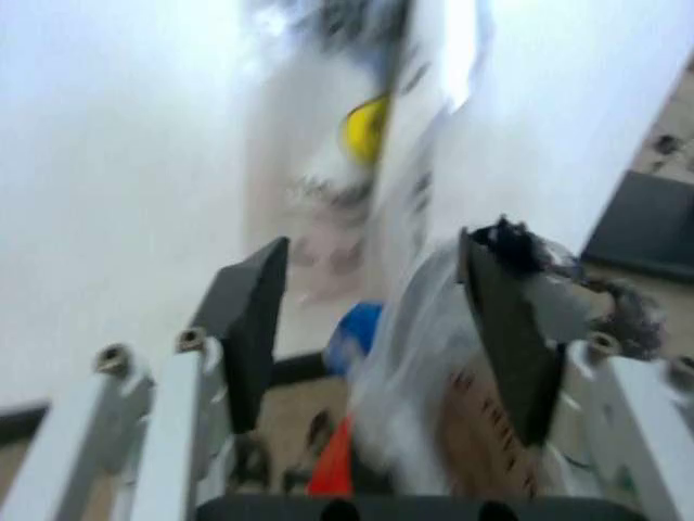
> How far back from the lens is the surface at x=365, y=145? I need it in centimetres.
Around 38.8 centimetres.
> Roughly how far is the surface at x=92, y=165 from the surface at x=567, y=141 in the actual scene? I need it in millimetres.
Around 628 millimetres.
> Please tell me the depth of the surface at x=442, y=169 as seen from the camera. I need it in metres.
Around 0.486 metres.
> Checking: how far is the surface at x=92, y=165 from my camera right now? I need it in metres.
Around 0.343 metres.
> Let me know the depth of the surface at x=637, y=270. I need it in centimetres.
Around 94.3 centimetres.
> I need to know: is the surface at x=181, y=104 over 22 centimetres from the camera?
Yep.
